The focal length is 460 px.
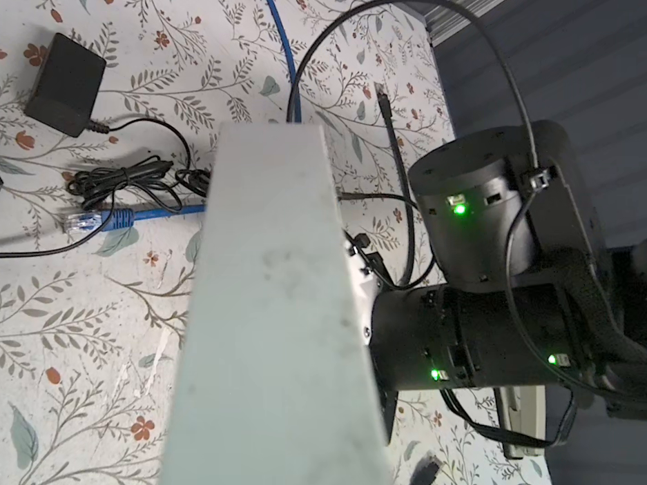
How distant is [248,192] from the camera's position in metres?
0.08

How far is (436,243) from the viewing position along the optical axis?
0.798 feet

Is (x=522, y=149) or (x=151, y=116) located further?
(x=151, y=116)

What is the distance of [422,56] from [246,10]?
1.196 feet

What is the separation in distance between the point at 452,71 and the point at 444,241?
0.68m

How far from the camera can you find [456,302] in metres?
0.27

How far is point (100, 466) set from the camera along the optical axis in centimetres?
25.4

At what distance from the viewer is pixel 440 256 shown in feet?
0.81

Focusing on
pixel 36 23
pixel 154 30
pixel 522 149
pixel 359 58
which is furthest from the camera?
pixel 359 58

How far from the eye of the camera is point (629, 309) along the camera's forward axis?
23.1 centimetres

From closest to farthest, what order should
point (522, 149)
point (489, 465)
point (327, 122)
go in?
1. point (522, 149)
2. point (327, 122)
3. point (489, 465)

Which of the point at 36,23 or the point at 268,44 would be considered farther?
the point at 268,44

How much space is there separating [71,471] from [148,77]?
0.854 ft

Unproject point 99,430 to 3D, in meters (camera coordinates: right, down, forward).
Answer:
(-0.130, 0.102, 0.258)

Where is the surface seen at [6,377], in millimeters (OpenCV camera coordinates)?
(-169, 67, 230)

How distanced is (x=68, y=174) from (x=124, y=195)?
39 mm

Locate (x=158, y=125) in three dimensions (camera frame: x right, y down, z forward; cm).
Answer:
(-12.8, -8.5, 34.2)

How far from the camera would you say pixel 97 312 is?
273mm

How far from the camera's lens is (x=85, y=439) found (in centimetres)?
25.2

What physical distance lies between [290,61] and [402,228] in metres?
0.22

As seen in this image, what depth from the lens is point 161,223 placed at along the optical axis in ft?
1.06

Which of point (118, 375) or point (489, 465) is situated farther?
point (489, 465)

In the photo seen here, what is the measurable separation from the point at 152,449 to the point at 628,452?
65.5 centimetres
